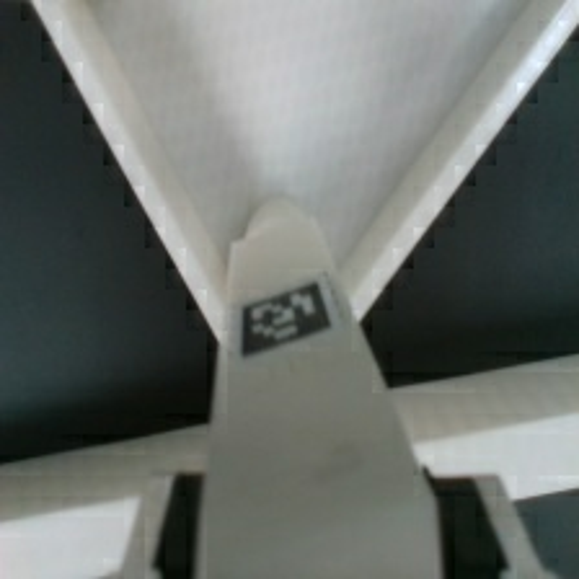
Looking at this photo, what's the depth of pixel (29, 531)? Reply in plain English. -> The z-distance from the camera to pixel (29, 531) is 17.0 cm.
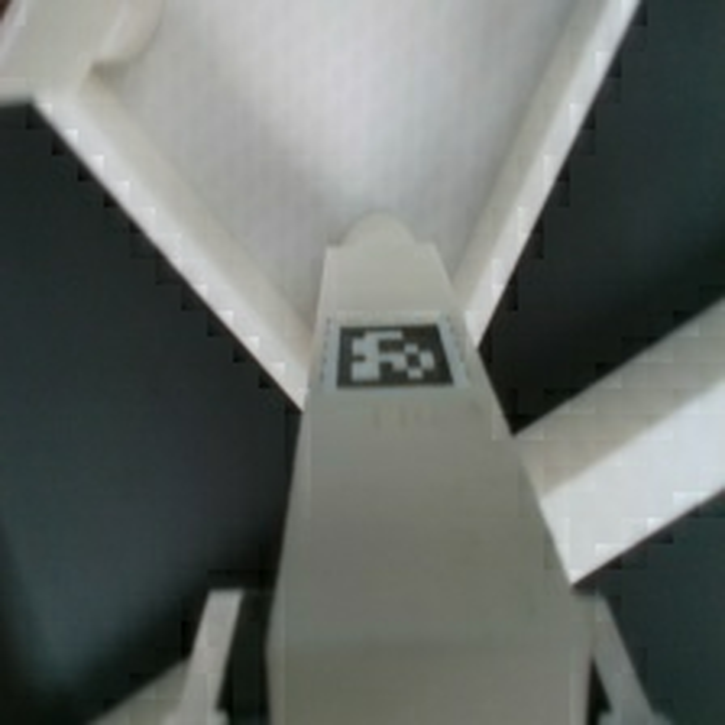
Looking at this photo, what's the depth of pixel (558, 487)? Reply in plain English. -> The z-distance from the camera to pixel (558, 487) is 16.2 cm.
